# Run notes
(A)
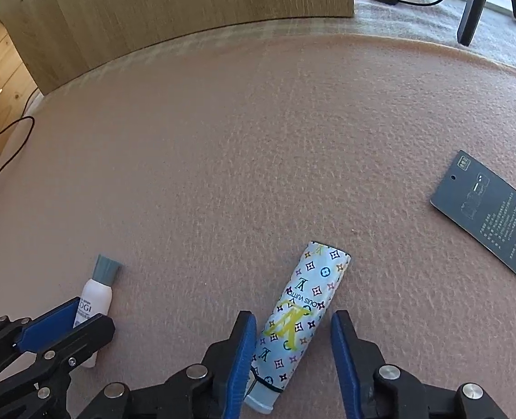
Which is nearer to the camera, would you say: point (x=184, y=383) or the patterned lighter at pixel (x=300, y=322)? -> point (x=184, y=383)
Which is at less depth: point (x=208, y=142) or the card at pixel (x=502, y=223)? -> card at pixel (x=502, y=223)
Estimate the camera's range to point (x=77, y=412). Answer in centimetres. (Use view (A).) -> 12.8
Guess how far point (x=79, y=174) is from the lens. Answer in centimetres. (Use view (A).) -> 22.4
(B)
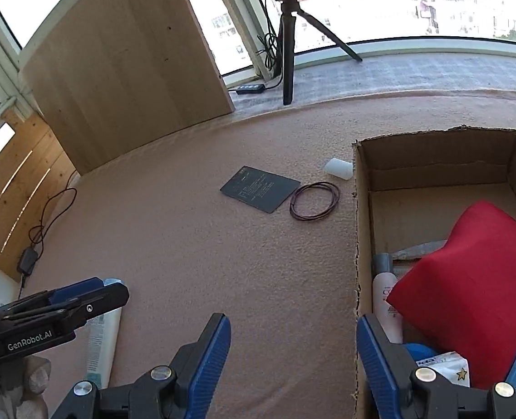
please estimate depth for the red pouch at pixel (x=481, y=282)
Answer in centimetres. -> 12.1
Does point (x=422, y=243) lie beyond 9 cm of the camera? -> Yes
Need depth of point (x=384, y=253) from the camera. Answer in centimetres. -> 21.2
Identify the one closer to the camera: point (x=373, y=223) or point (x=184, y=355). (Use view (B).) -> point (x=184, y=355)
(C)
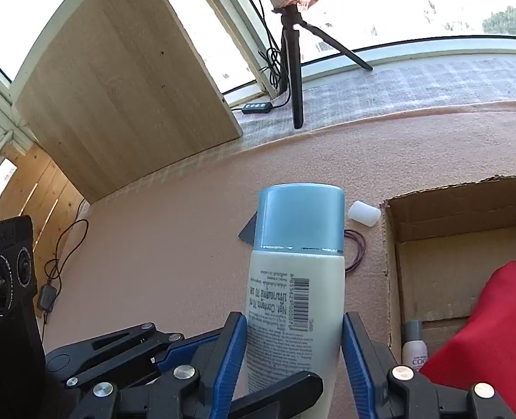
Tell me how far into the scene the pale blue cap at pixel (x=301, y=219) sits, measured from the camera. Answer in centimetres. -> 11.3
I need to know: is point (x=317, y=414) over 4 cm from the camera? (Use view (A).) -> Yes
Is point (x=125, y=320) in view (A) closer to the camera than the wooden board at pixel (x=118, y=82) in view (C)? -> Yes
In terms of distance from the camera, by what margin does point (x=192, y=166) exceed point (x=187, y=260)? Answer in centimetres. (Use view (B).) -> 12.5
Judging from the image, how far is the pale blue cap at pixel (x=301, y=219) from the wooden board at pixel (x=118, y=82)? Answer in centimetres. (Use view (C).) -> 51.1
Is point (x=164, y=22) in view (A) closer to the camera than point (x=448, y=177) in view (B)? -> No
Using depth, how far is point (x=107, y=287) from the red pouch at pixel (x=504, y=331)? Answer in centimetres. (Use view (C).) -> 54.9
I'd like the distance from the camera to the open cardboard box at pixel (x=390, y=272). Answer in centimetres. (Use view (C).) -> 17.7
